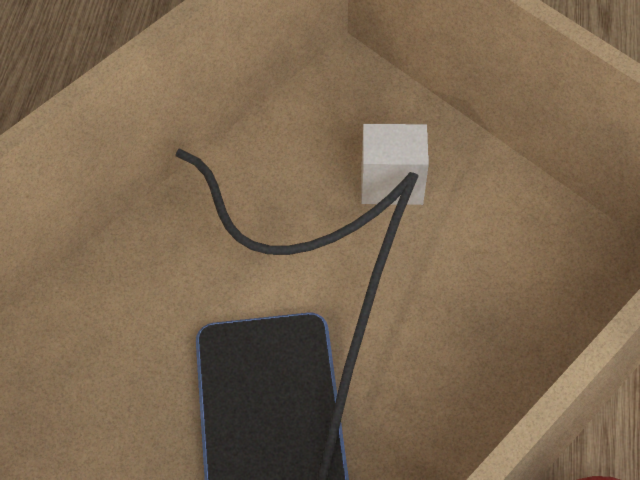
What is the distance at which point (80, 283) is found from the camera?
0.65 metres

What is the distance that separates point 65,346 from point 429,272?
216 millimetres

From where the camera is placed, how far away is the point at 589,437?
59.8cm

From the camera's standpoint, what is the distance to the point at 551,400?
480 millimetres

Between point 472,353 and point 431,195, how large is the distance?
109 mm

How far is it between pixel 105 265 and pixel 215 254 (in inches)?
2.59

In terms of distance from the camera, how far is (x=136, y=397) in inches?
23.94

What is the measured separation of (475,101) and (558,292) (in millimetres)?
135

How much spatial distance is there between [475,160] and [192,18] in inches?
8.03

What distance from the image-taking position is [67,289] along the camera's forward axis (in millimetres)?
644

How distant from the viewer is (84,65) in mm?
737

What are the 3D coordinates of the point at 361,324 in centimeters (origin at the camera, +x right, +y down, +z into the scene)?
(2.3, 4.6, 59.5)

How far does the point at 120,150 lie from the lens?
62.7cm

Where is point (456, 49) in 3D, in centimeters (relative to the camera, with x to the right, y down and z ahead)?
(8.4, -11.7, 67.0)

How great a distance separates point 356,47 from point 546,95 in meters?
0.16

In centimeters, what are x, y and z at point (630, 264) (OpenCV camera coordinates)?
(18.5, 1.5, 65.1)

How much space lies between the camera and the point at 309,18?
69.7 centimetres

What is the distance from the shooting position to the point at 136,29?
2.474 ft

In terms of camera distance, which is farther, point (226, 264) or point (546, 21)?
point (226, 264)

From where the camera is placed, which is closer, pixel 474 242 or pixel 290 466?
pixel 290 466
